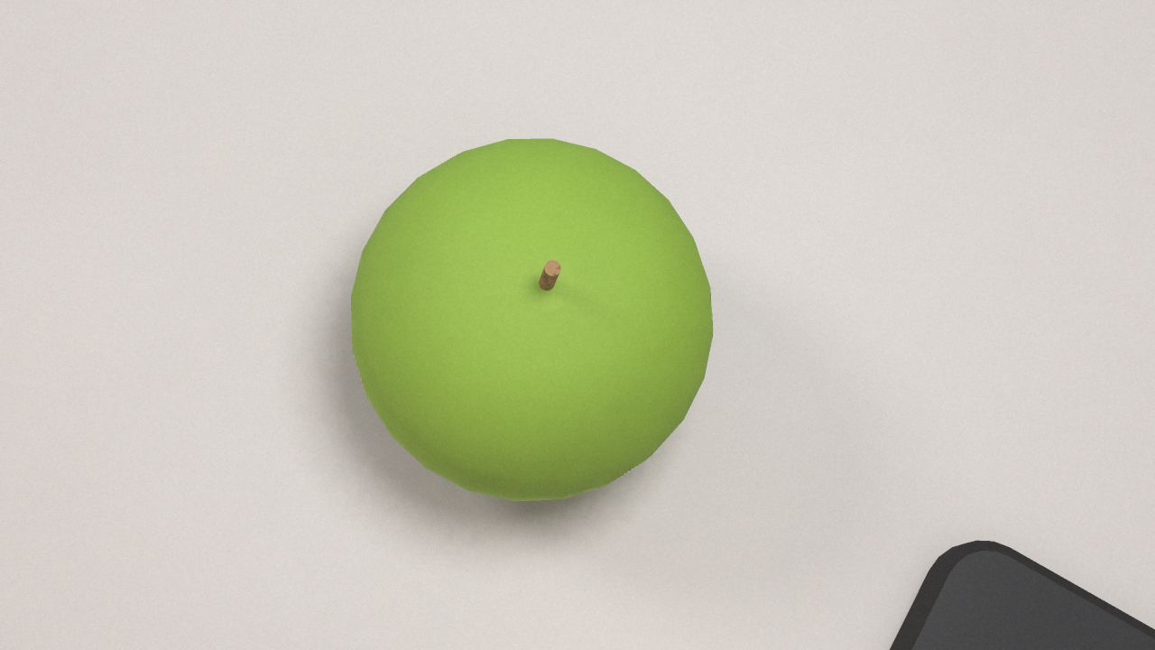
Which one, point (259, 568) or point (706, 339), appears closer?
point (706, 339)

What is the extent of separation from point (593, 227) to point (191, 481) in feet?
0.307

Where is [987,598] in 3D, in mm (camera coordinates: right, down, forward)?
(75, 50, 322)

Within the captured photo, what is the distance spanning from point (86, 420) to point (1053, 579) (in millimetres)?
179

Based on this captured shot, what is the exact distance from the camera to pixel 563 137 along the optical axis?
13.37 inches

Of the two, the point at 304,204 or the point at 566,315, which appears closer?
the point at 566,315

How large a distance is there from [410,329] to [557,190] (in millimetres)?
32

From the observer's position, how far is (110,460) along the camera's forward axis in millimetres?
318

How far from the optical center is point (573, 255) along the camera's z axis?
10.89 inches

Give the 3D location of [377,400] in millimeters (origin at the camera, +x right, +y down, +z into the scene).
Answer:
(-33, 12, 291)

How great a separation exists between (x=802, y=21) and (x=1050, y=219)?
6.3cm

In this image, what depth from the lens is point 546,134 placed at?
0.339 m

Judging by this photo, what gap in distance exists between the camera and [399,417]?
0.940 ft

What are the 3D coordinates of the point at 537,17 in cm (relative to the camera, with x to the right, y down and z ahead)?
(-0.8, -6.0, 34.4)

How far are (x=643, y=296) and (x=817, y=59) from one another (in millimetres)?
92

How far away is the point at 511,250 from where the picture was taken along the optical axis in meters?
0.276

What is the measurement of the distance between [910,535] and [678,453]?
0.153ft

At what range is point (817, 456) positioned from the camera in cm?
33.2

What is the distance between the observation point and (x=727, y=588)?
1.069ft

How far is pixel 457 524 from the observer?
1.059 feet

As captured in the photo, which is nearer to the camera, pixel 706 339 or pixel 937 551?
pixel 706 339
